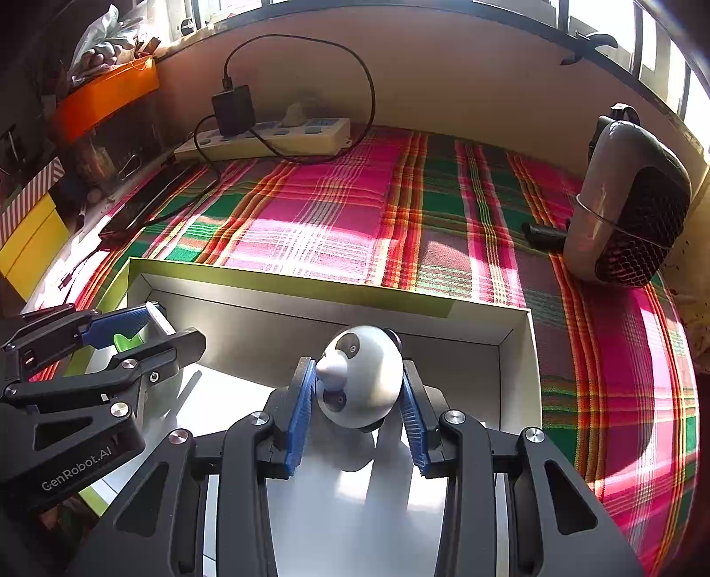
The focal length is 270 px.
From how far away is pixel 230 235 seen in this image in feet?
0.647

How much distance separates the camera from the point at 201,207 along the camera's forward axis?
0.228 metres

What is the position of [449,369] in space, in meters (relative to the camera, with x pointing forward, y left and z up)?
(0.127, -0.048, -0.036)

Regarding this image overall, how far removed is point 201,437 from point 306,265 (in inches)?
4.94

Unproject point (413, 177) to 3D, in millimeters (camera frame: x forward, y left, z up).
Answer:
(244, -59, 118)

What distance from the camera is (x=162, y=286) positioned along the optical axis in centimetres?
15.8

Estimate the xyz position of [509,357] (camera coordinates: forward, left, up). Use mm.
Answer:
(116, -77, -30)

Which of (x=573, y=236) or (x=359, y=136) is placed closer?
(x=573, y=236)

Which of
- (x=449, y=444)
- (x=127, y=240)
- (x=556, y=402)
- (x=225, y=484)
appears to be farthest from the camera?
(x=127, y=240)

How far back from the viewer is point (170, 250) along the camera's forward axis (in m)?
0.193

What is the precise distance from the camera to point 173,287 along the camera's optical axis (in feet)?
0.511

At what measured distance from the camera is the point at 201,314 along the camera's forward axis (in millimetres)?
152

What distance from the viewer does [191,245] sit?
7.61 inches

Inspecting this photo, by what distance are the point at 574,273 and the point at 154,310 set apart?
0.281m

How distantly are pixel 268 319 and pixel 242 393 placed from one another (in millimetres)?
44

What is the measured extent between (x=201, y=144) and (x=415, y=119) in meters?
0.303

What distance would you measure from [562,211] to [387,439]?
28.6cm

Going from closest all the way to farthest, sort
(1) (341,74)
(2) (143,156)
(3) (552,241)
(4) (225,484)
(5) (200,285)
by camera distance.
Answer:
1. (4) (225,484)
2. (5) (200,285)
3. (3) (552,241)
4. (1) (341,74)
5. (2) (143,156)

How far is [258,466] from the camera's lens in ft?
0.199

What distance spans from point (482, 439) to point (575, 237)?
171 millimetres

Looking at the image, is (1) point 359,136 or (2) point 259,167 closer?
(2) point 259,167

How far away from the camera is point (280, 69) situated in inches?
11.42
